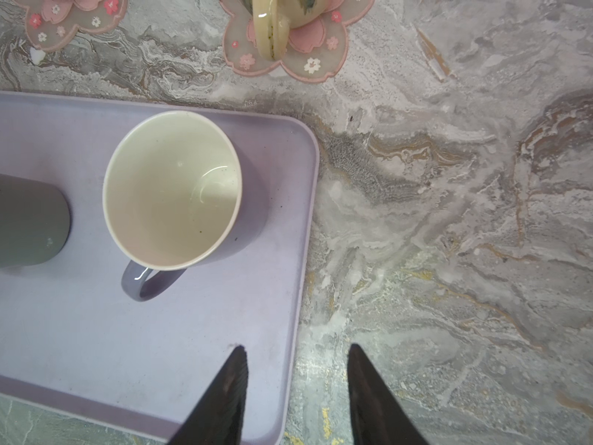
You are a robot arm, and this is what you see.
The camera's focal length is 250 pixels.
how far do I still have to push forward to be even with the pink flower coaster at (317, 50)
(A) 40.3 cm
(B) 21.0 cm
B
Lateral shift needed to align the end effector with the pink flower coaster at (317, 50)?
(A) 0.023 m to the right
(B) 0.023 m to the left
A
